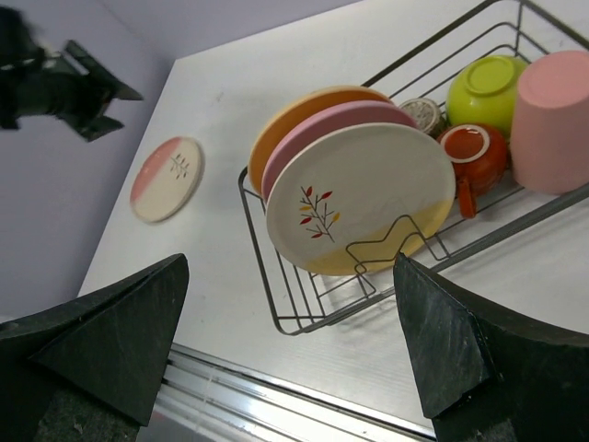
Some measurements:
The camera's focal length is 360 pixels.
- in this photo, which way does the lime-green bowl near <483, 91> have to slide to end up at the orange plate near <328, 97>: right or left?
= left
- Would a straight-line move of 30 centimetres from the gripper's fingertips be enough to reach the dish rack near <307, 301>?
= no
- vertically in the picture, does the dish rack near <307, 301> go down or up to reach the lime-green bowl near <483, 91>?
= up
